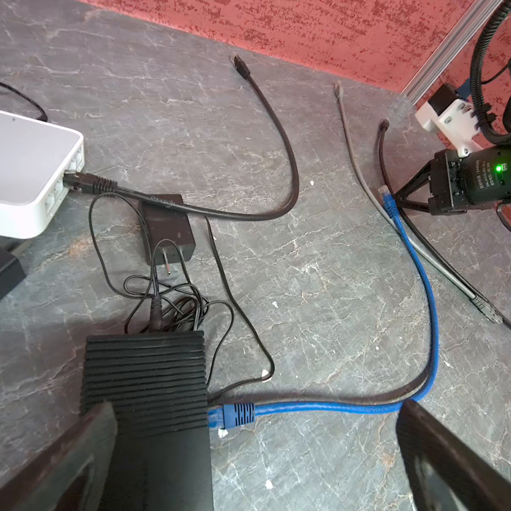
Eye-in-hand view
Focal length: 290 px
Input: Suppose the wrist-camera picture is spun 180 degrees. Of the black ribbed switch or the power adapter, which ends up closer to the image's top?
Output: the black ribbed switch
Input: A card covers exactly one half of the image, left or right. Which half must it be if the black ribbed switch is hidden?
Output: left
